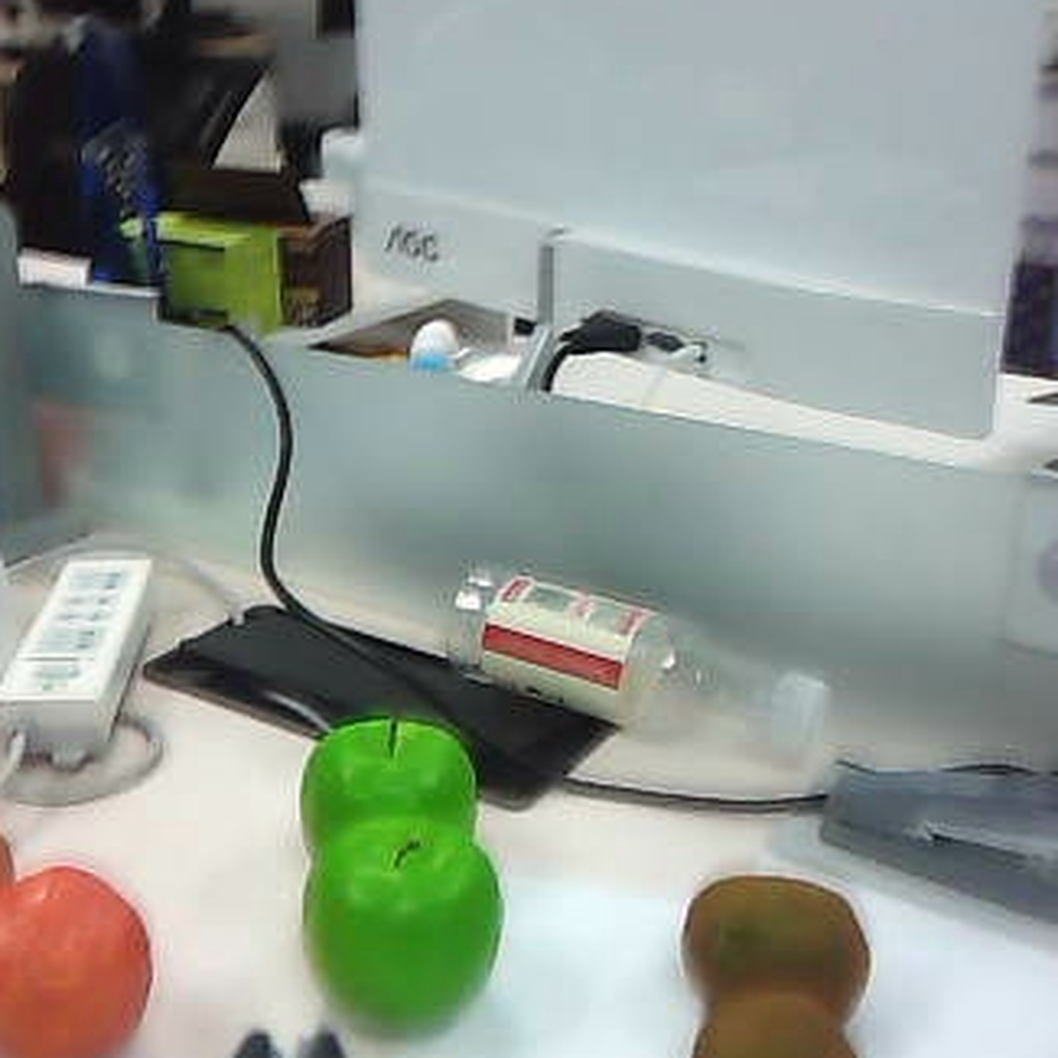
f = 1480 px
- true width of the green apple at (402, 890) (mm): 73
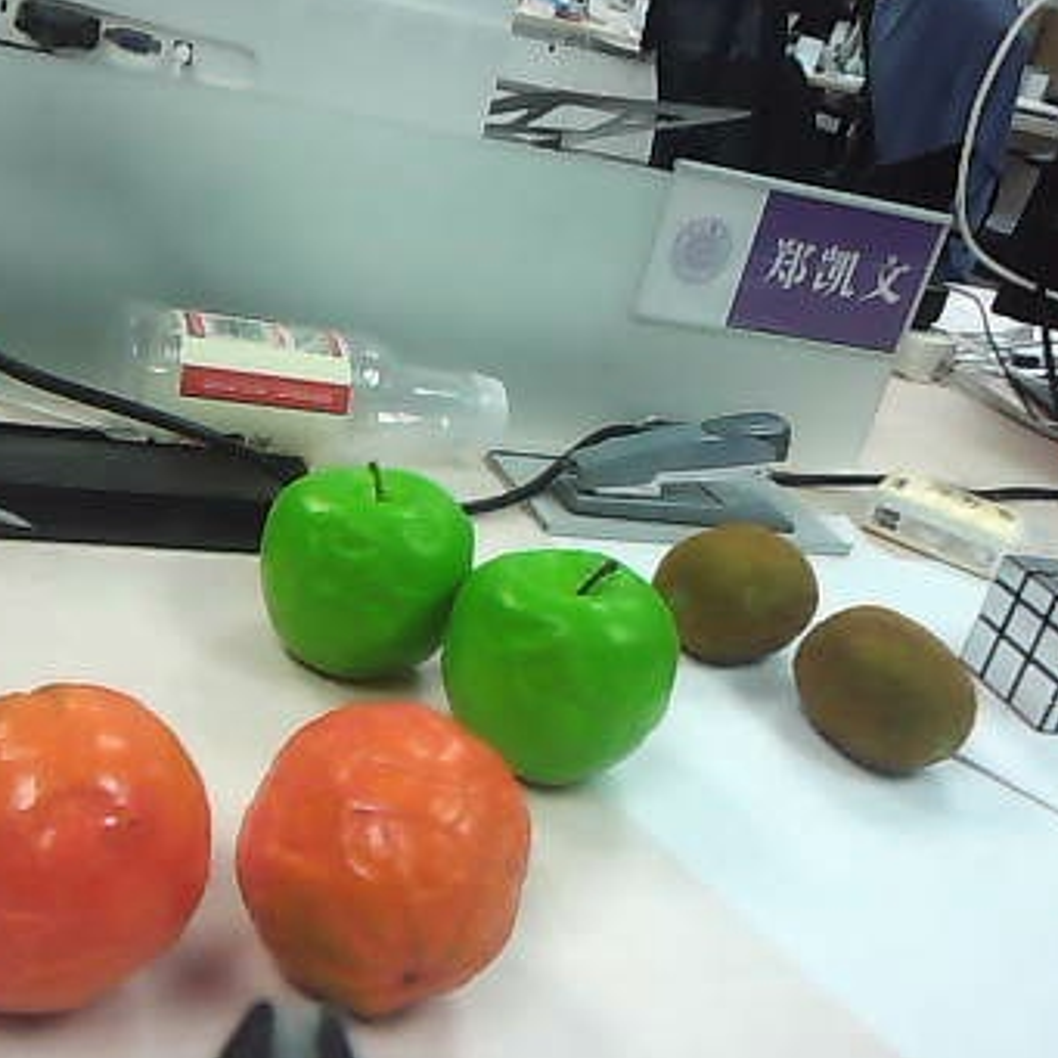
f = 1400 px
- true width of the orange-red fruit at (386, 820) (mm): 72
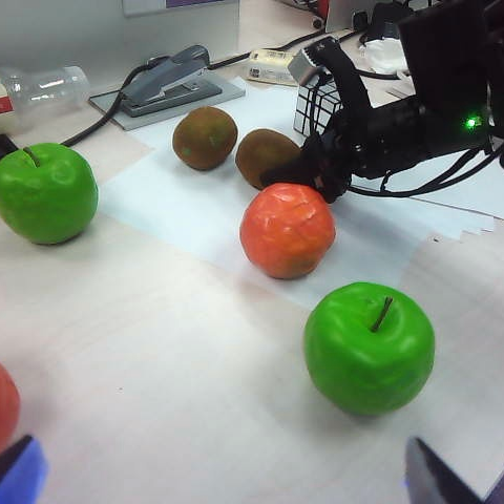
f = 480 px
- true width of the apple at (369, 335) (mm): 78
